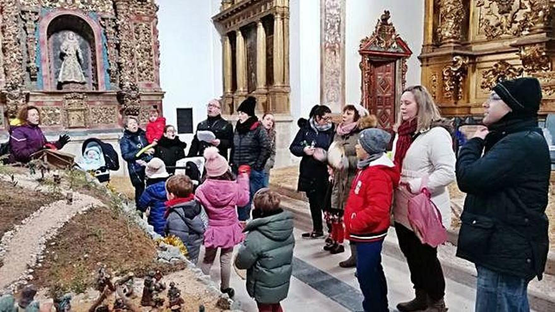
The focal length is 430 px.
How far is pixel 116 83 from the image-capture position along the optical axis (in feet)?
34.6

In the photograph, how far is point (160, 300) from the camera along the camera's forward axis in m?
2.28

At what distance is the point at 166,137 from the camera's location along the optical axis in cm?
530

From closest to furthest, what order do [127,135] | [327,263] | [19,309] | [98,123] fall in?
1. [19,309]
2. [327,263]
3. [127,135]
4. [98,123]

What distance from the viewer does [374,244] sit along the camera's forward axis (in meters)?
2.67

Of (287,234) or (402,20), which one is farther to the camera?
(402,20)

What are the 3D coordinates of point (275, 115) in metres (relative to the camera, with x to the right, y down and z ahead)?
(-0.05, -0.88, 9.12)

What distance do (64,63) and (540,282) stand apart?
33.6ft

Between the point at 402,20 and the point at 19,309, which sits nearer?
the point at 19,309

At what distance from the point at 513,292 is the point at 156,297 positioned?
5.79 ft

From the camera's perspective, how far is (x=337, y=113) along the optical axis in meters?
9.05

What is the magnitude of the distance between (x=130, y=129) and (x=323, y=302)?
11.1 ft

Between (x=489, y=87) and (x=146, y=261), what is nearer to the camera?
(x=146, y=261)

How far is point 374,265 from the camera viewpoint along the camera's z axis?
106 inches

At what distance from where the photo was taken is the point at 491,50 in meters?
8.65

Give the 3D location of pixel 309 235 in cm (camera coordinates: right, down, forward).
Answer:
(37, 93, 497)

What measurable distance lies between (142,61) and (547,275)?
32.6ft

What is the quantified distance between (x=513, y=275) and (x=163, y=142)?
4232 millimetres

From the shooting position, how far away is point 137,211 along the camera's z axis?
4023 millimetres

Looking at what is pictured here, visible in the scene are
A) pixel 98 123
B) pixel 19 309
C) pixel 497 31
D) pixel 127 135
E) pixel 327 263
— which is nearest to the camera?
pixel 19 309

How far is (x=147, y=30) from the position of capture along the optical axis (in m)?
10.9

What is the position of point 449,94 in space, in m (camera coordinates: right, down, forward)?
(3.79, -1.34, 9.34)

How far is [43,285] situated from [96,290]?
1.13 ft
